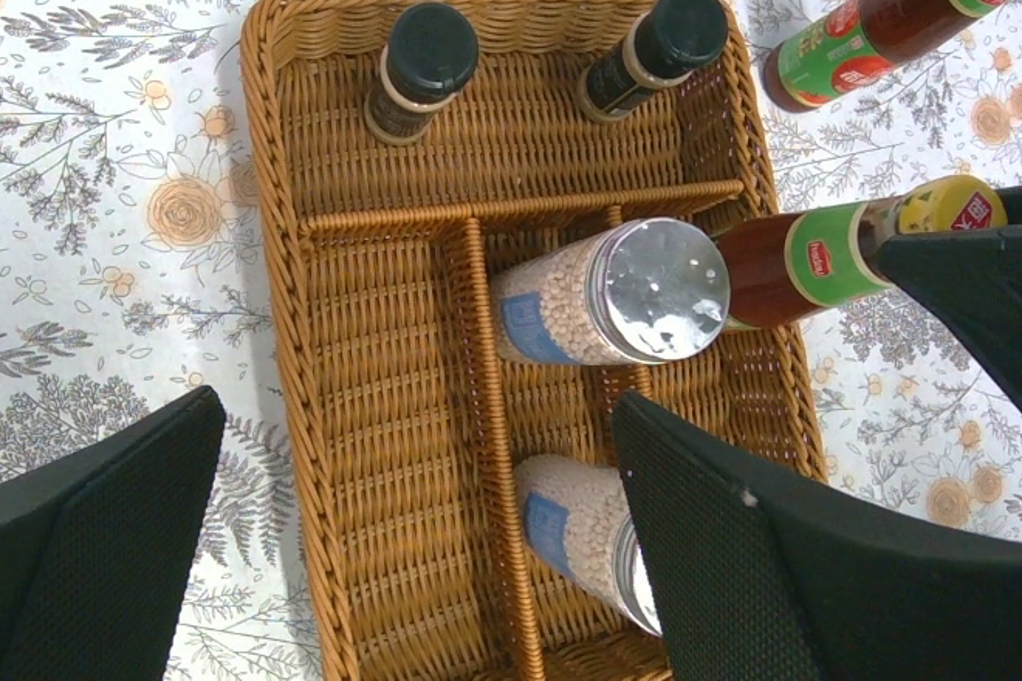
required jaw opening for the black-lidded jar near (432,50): 3.7 cm
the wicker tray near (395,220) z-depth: 33.5 cm
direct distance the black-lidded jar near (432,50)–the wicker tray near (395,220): 8.3 cm
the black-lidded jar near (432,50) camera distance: 29.2 cm
